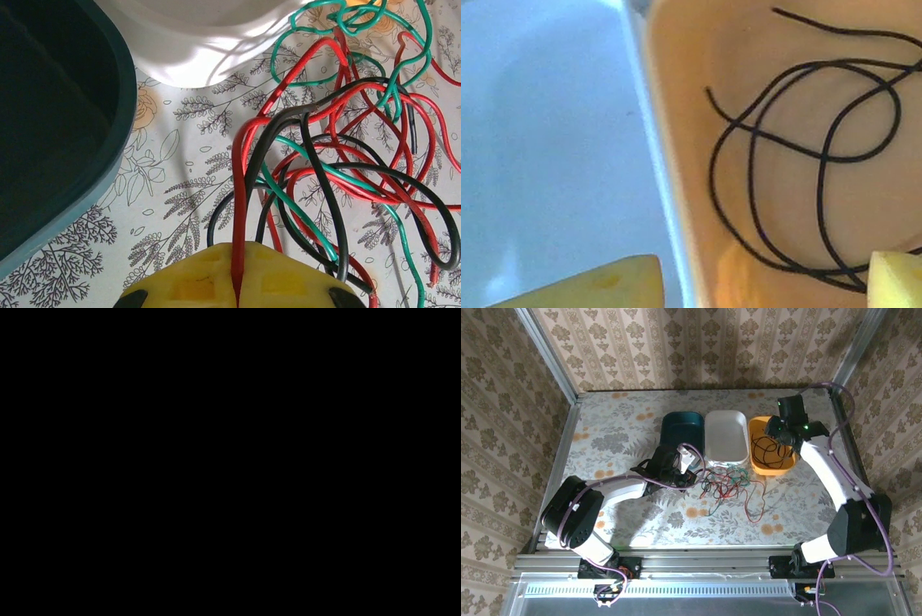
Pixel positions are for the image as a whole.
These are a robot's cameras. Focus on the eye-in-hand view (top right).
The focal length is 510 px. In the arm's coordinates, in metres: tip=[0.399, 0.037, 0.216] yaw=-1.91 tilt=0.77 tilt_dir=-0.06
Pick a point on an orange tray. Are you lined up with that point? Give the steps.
Orange tray: pixel (730, 34)
Spot straight below the gripper: (858, 252)
Gap right in the image ≈ -0.069 m
Gap up in the image ≈ 0.133 m
Image right, in the arm's axes = (cos(yaw), sin(yaw)) = (cos(-1.91), sin(-1.91)) = (-0.333, -0.943)
Image up, in the arm's axes = (-sin(yaw), cos(yaw)) = (0.943, -0.333)
Move = gap right * image right + gap up * image up = -0.069 * (-0.333, -0.943) + 0.133 * (0.943, -0.333) = (0.148, 0.021) m
New position = tip + move = (0.399, 0.037) + (0.148, 0.021) = (0.547, 0.058) m
Distance to move = sqrt(0.148^2 + 0.021^2) = 0.149 m
Lined up (within 0.02 m)? 0.149 >= 0.02, so no
